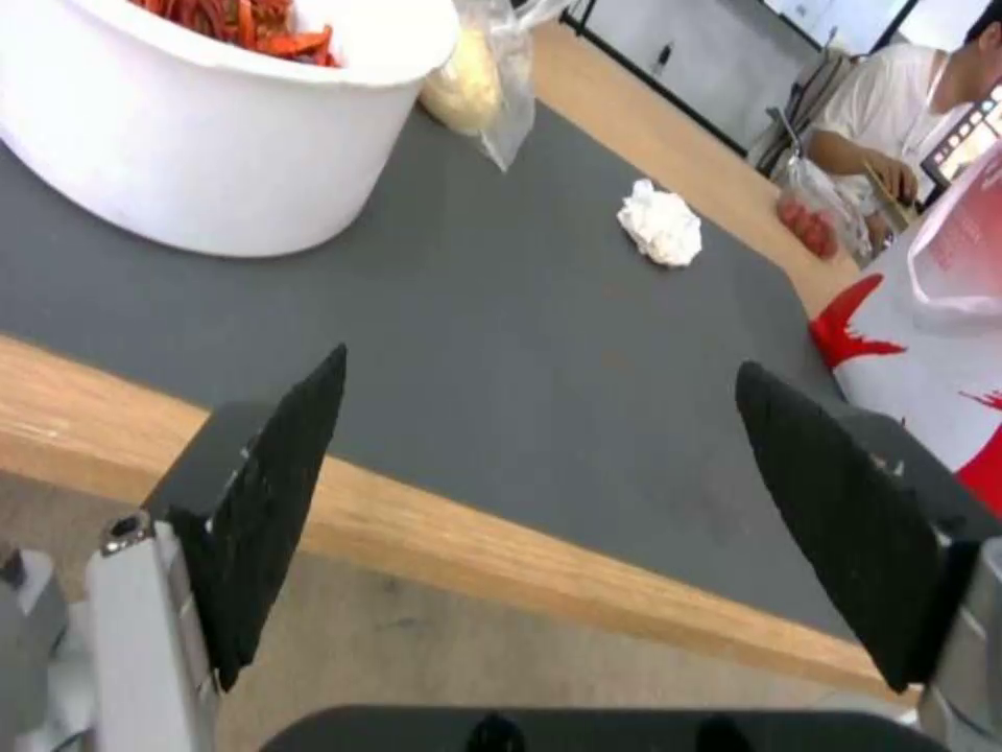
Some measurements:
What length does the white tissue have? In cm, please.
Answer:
Around 8.8 cm long.
